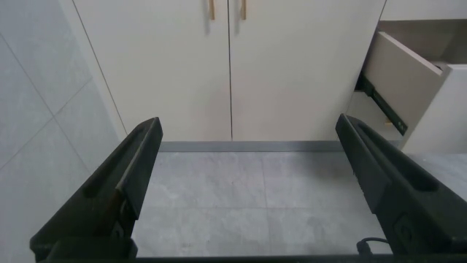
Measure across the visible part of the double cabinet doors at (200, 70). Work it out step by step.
Actual size ~ 82.1 cm
Edge pixels: (102, 70), (359, 70)
Apparent size = 359 - 102 = 257 px
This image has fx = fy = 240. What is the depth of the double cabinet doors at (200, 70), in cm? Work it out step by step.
Distance from the camera = focal length * actual size / apparent size = 240 * 82.1 / 257 = 76.7 cm
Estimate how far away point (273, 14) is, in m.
0.64
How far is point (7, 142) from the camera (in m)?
0.47
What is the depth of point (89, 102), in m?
0.74
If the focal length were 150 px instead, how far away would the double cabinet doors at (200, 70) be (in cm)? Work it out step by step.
Distance from the camera = focal length * actual size / apparent size = 150 * 82.1 / 257 = 47.9 cm
